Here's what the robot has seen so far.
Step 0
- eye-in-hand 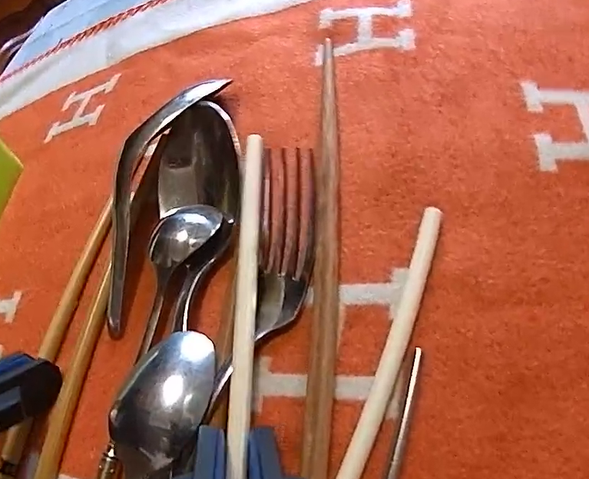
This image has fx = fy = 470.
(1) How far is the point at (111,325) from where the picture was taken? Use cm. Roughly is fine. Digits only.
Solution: 16
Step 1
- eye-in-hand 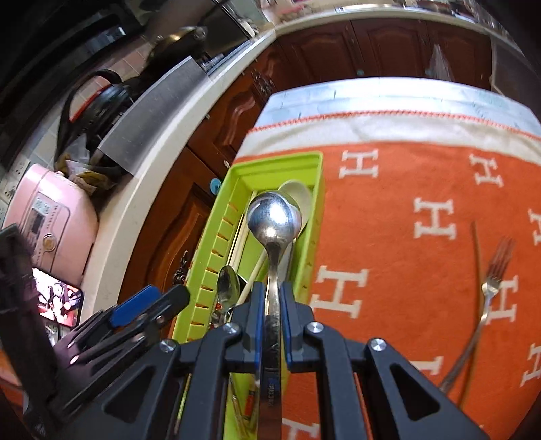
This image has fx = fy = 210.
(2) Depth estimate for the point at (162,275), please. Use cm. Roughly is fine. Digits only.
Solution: 33
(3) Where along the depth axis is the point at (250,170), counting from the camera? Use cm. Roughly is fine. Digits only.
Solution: 24
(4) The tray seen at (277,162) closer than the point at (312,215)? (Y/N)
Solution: N
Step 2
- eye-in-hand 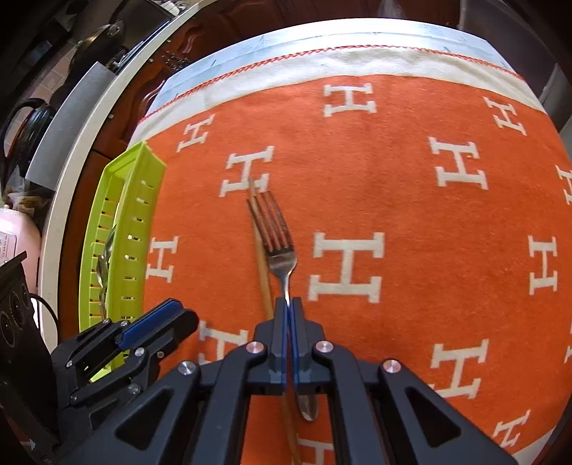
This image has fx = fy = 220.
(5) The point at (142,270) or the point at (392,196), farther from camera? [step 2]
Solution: point at (142,270)
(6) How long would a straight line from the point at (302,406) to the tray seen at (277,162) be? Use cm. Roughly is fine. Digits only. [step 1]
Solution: 25
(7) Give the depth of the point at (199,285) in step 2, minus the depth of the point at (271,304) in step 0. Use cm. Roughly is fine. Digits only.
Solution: 3
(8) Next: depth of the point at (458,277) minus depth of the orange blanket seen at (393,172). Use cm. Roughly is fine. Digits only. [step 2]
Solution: -3
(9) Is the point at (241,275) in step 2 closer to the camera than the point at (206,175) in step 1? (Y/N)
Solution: Y
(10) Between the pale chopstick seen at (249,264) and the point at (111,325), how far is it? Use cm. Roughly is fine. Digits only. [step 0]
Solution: 6
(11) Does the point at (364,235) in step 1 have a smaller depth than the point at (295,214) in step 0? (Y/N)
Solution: N
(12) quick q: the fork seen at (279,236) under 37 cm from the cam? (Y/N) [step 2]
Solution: Y
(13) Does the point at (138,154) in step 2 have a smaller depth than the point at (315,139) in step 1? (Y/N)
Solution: Y
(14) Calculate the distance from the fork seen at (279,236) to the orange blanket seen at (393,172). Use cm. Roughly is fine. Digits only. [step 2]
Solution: 9
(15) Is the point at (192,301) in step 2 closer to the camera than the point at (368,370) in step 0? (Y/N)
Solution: N
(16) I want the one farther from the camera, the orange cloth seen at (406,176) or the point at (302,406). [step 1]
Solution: orange cloth seen at (406,176)
